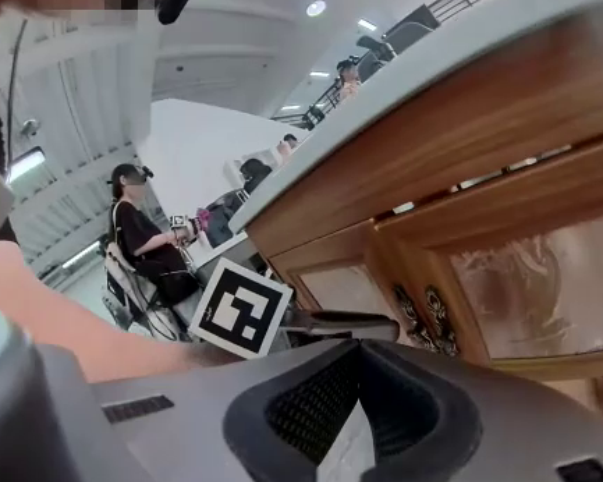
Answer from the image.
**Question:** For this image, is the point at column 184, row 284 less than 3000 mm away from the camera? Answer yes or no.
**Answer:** Yes

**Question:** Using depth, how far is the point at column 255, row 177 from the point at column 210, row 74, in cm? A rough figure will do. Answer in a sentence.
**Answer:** The distance of the point at column 255, row 177 from the point at column 210, row 74 is about 598 cm.

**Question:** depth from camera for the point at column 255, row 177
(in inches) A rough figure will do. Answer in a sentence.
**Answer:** In camera coordinates, the point at column 255, row 177 has a depth of 85 in.

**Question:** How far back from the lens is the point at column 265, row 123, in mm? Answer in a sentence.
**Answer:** The point at column 265, row 123 sits 4691 mm from the camera.

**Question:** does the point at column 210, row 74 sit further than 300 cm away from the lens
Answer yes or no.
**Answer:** Yes

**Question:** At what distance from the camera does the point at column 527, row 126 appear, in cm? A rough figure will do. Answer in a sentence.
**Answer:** The point at column 527, row 126 sits 7 cm from the camera.

